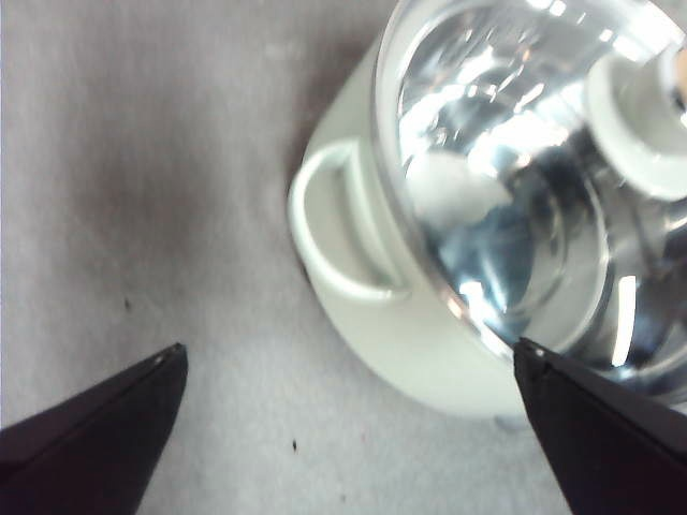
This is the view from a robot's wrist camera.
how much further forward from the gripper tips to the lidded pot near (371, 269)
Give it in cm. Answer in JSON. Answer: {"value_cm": 7.5}
